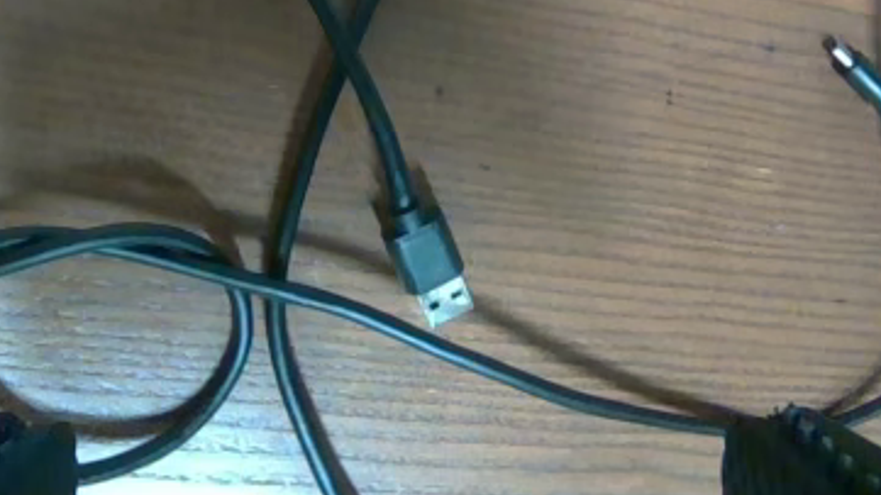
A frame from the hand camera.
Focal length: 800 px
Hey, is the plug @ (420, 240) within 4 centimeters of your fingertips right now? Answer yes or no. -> No
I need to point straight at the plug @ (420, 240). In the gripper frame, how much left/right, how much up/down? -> 0.5 centimeters right, then 2.4 centimeters down
